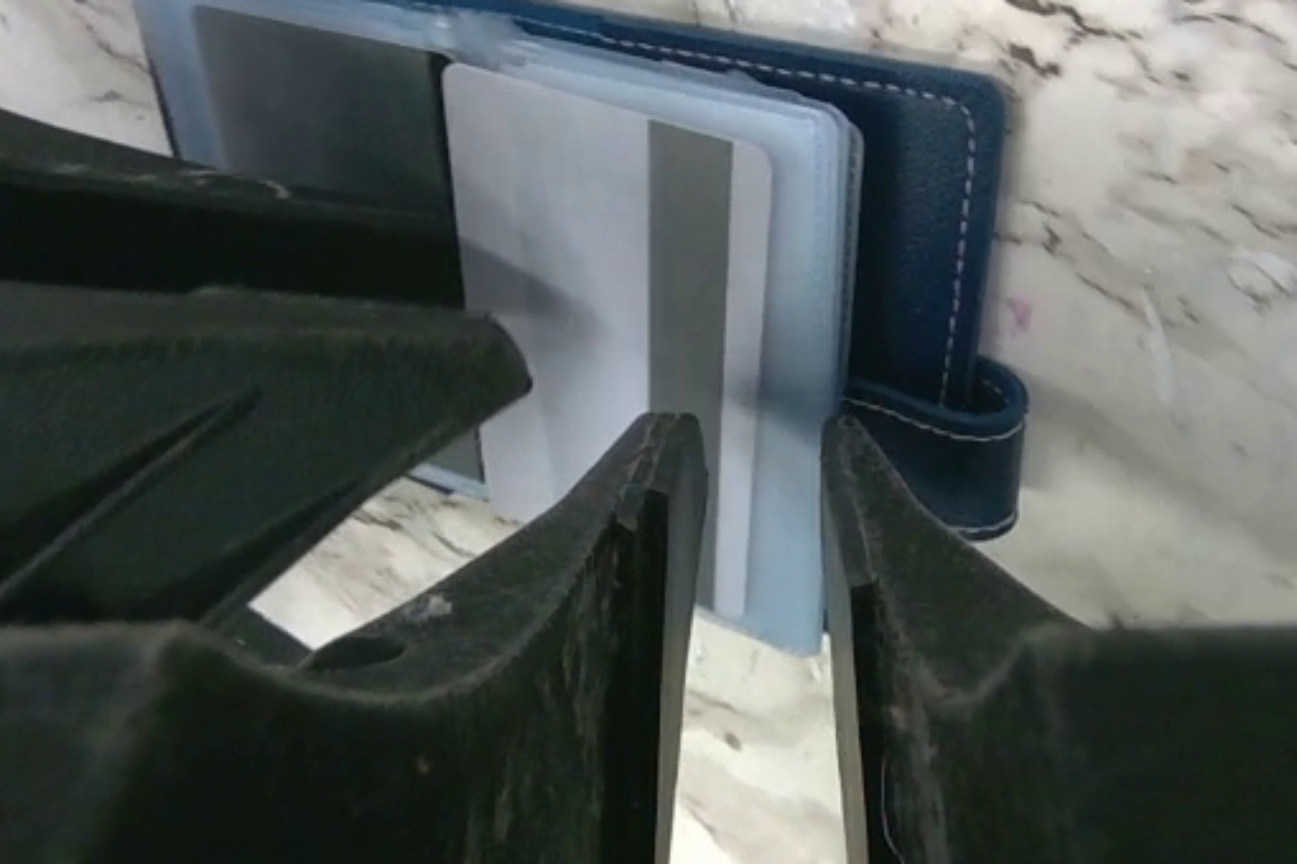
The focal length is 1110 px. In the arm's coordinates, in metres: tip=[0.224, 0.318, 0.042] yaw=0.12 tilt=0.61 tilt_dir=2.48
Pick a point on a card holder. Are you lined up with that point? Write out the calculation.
Card holder: at (933, 396)
Going straight down, the gripper lands at: (788, 403)
Error right in the picture ≈ 0.018 m
Error up in the picture ≈ 0.001 m
Picture right, in the arm's axes = (cos(yaw), sin(yaw)) = (cos(0.12), sin(0.12)) = (0.993, 0.120)
Picture up, in the arm's axes = (-sin(yaw), cos(yaw)) = (-0.120, 0.993)
Move = error right · picture right + error up · picture up = 0.018 · (0.993, 0.120) + 0.001 · (-0.120, 0.993) = (0.018, 0.003) m
Target = tip + move = (0.224, 0.318) + (0.018, 0.003) = (0.242, 0.321) m
Distance to move = √(0.018² + 0.003²) = 0.018 m
Lined up (within 0.02 m)? 0.018 < 0.02, so yes
